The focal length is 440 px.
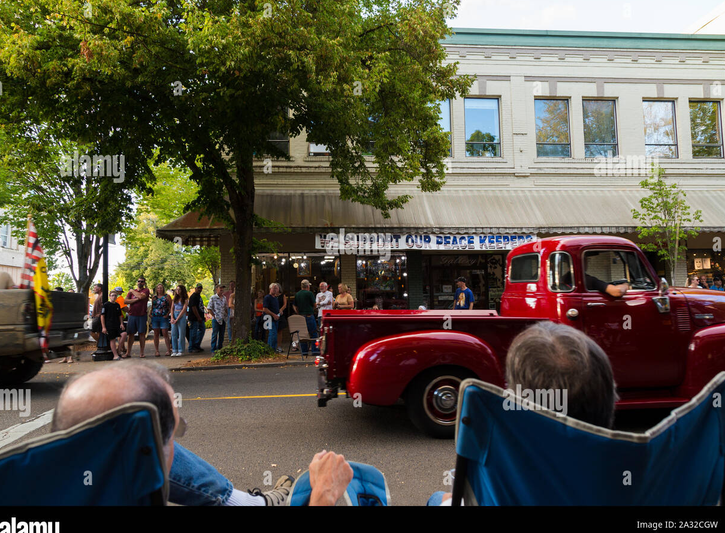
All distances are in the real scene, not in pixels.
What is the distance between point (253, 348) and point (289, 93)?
615 cm

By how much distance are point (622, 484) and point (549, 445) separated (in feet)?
0.70

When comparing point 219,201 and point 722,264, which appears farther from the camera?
point 722,264

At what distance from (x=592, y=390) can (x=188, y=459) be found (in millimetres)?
1508

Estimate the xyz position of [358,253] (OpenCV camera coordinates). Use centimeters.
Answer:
(-13, -41, 1446)

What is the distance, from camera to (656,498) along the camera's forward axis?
4.19ft

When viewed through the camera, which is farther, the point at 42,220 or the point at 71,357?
the point at 42,220

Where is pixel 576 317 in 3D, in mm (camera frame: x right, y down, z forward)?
(2384, 569, 4926)

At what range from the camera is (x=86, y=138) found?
32.6 ft

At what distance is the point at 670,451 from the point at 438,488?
259 centimetres

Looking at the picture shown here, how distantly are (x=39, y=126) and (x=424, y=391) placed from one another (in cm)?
1443

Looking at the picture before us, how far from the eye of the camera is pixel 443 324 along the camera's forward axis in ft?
15.7

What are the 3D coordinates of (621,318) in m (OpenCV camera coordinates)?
(2.90, 0.58, 4.94)

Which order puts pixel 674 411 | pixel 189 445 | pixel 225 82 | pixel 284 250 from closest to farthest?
1. pixel 674 411
2. pixel 189 445
3. pixel 225 82
4. pixel 284 250

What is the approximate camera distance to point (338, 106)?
950 centimetres

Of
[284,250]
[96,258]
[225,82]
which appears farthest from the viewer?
[96,258]

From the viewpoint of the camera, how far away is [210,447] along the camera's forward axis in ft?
15.1

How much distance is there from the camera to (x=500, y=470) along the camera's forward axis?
127cm

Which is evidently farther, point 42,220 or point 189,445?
point 42,220

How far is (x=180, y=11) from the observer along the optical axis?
955 centimetres

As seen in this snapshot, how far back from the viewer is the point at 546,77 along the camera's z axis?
1651 centimetres

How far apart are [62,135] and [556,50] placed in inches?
647

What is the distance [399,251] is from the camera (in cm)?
1562
